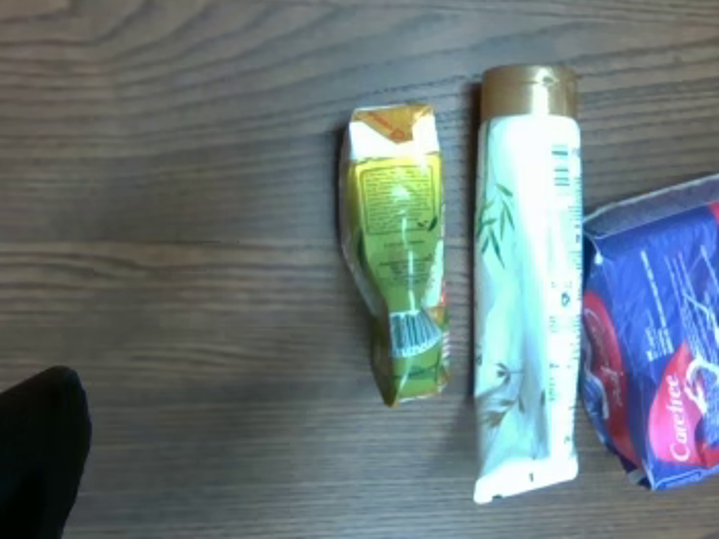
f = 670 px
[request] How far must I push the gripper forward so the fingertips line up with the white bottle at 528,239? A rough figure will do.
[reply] 19 cm
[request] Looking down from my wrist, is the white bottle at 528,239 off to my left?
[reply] no
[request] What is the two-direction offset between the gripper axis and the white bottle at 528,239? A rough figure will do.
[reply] right: 5 cm, down: 9 cm
